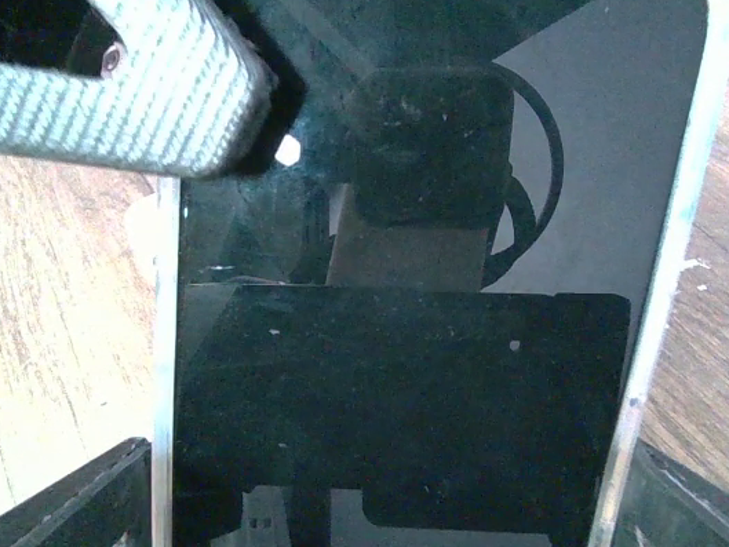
| real distance point (257, 429) to point (561, 185) | 6.4cm |
| point (398, 296)-to-point (25, 429) depth gap | 20.9cm |
| depth of point (561, 185) | 8.2cm |
| point (587, 201) distance from viewpoint | 8.2cm |
| range to point (18, 307) | 34.2cm |
| point (554, 131) observed depth | 8.0cm |
| depth reading for point (257, 429) | 9.2cm |
| true distance point (18, 307) to point (587, 201) | 36.5cm |
